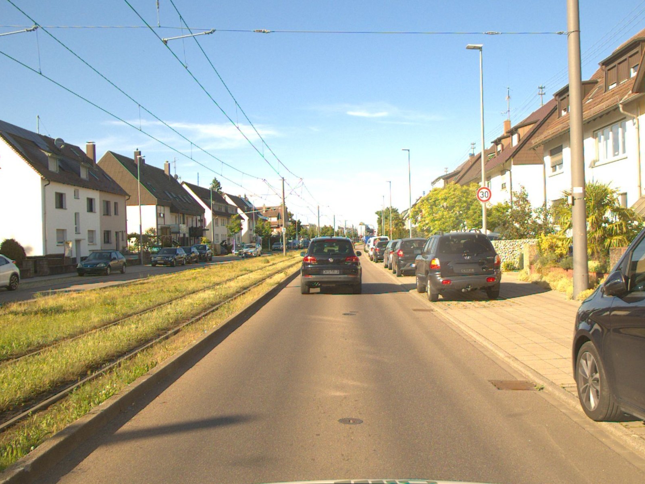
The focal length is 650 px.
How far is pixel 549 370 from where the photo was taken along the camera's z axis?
25.7 ft

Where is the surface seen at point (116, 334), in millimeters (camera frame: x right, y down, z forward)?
(-3350, 1431, 10759)

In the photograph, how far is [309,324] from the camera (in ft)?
41.5

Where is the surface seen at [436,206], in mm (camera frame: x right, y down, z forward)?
(8386, -2456, 47437)

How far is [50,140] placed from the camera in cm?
6314

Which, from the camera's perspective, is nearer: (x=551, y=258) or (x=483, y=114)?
(x=551, y=258)

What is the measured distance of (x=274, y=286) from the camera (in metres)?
21.5

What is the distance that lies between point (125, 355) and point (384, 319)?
585 cm

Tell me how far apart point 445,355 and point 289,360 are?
7.22ft

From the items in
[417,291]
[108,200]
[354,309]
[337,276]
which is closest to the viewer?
[354,309]

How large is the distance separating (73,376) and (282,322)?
5727 mm

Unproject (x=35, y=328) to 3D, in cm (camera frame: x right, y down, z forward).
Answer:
(-510, 147, 1185)

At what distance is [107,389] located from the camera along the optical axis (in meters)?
6.50

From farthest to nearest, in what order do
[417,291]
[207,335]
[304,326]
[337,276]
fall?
1. [417,291]
2. [337,276]
3. [304,326]
4. [207,335]

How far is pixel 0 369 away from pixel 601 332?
22.7 feet

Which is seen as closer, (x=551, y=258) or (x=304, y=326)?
(x=304, y=326)

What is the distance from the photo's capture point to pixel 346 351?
9.36 meters

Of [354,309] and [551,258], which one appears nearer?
[354,309]

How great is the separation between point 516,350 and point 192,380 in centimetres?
461

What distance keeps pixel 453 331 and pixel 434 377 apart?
13.6 ft

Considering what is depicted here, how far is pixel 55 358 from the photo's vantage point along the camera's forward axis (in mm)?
8706

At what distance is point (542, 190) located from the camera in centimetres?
4440

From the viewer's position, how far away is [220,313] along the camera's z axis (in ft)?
45.7
